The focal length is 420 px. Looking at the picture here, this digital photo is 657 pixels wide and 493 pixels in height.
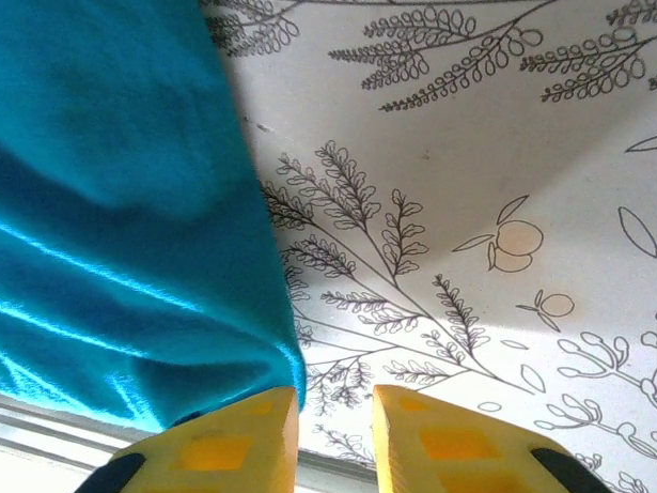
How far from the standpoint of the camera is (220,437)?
0.071 meters

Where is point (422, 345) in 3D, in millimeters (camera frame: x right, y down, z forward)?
(25, 27, 112)

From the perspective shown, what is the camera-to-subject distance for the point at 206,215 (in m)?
0.096

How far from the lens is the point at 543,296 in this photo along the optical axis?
0.093 metres

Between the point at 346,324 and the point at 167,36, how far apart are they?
0.080m

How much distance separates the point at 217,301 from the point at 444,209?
5.6 cm

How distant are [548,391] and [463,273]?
0.044 metres

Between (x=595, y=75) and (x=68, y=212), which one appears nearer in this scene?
(x=595, y=75)

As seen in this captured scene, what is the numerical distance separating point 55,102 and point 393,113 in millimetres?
67

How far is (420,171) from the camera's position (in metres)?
0.086

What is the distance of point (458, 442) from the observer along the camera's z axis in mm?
71

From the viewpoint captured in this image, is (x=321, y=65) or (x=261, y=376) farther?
(x=261, y=376)

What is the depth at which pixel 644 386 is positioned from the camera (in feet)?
0.327

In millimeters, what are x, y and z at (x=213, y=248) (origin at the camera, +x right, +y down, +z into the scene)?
(-27, 1, 97)

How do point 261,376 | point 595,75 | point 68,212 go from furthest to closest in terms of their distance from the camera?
point 261,376
point 68,212
point 595,75

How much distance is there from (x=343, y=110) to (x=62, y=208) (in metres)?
0.063

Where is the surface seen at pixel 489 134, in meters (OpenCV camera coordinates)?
(0.030, -0.021, 0.078)

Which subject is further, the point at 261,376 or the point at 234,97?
the point at 261,376

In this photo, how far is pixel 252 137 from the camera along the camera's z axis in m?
0.092

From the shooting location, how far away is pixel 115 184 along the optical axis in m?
0.090

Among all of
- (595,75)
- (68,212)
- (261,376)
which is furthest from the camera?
(261,376)

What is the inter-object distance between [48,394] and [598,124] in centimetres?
16.5

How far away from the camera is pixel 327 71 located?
80 millimetres
